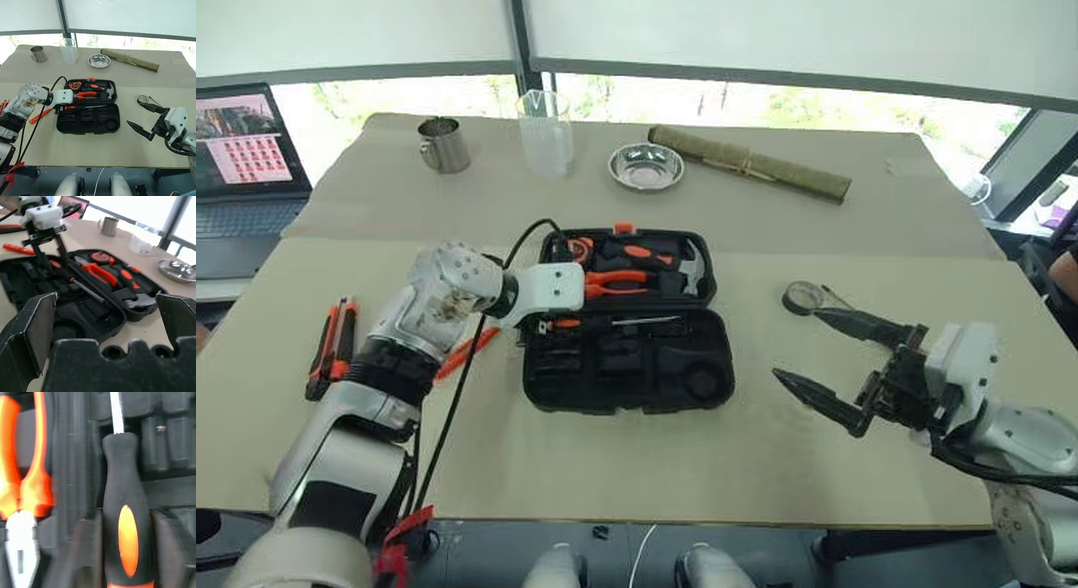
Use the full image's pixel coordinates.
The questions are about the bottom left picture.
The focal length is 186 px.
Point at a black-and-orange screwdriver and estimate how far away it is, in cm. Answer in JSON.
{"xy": [127, 537], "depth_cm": 7.9}
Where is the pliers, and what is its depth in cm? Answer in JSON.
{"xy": [19, 492], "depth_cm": 11.7}
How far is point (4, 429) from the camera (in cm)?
12.6
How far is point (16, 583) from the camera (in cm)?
11.1
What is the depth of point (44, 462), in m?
0.11
